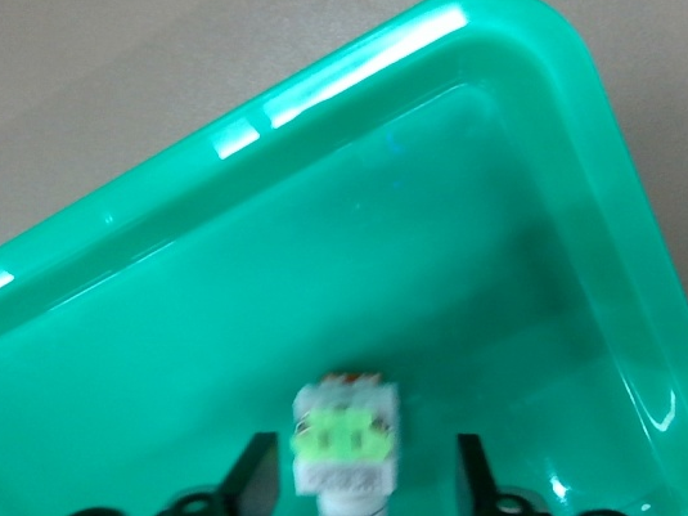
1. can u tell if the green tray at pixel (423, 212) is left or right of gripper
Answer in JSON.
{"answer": "right"}
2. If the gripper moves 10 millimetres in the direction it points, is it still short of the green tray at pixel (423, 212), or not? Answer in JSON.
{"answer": true}
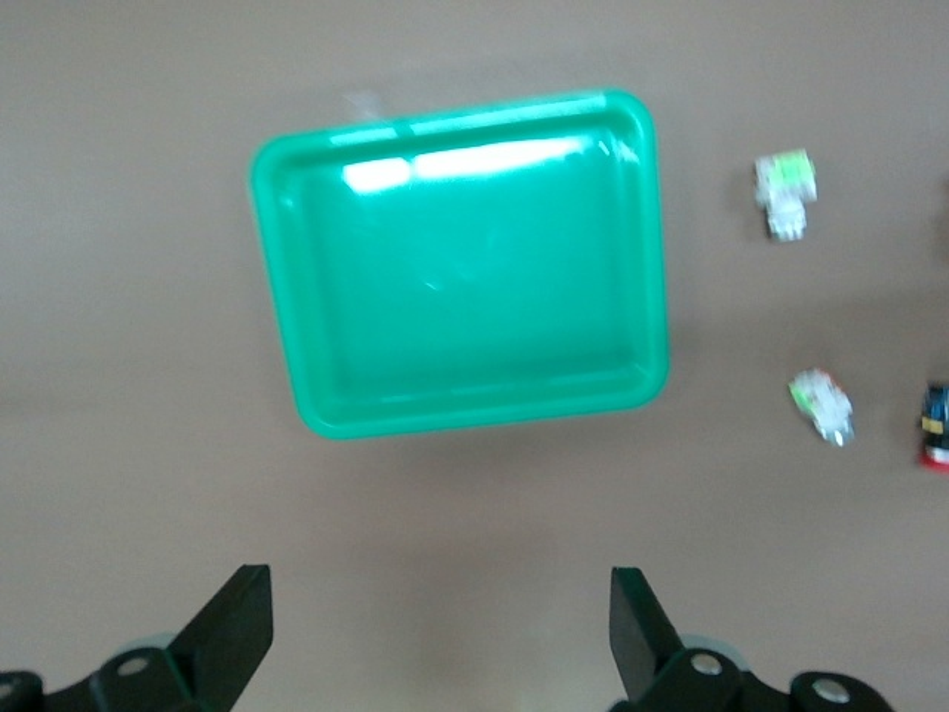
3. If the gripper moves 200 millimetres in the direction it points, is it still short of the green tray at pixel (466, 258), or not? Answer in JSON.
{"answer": true}
